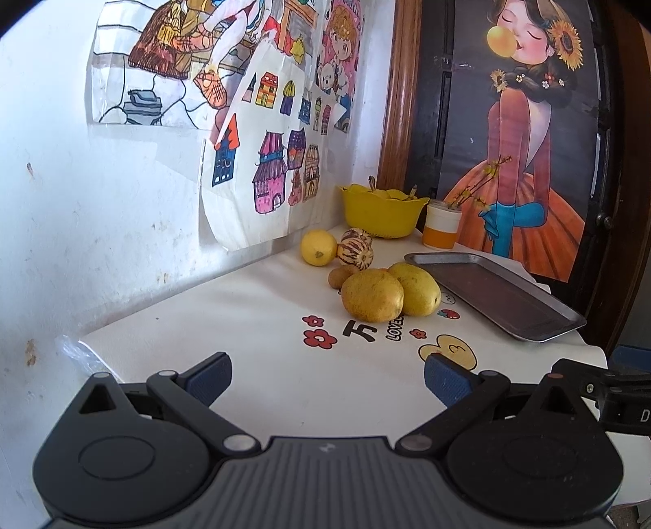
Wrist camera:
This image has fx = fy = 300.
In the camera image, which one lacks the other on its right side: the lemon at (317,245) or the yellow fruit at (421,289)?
The yellow fruit

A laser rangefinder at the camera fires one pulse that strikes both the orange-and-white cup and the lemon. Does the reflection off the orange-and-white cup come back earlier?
No

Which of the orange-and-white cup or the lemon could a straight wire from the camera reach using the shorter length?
The lemon

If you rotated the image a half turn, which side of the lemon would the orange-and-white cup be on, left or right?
Left

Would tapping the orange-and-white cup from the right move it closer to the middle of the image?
Yes

